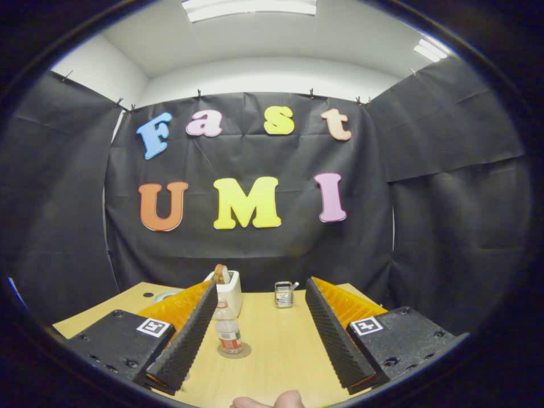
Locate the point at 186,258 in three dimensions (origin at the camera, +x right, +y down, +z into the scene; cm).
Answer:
(-44.9, 33.1, 87.1)

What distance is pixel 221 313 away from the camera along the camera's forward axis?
33.2cm

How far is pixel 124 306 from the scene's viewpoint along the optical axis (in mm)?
464

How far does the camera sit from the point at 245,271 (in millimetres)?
871

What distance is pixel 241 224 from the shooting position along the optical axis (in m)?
0.930

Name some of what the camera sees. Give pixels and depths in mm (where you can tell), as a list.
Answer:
- wooden table (283, 356)
- small clear bottle (228, 332)
- white holder (232, 292): 532 mm
- round grey coaster (242, 352)
- small shiny cup (283, 295): 643 mm

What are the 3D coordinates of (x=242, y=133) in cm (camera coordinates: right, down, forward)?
(-17.3, -50.1, 106.1)

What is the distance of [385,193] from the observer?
0.996 m

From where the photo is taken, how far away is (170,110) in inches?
42.89

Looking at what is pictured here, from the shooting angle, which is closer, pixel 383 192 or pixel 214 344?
pixel 214 344

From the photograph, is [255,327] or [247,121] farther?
[247,121]

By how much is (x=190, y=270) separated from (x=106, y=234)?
670 mm

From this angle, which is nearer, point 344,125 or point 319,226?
point 319,226

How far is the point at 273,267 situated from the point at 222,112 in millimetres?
1162

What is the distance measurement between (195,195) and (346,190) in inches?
33.33

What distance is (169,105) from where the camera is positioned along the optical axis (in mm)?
1097

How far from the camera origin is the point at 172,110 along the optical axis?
42.89 inches

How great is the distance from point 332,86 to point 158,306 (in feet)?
5.948
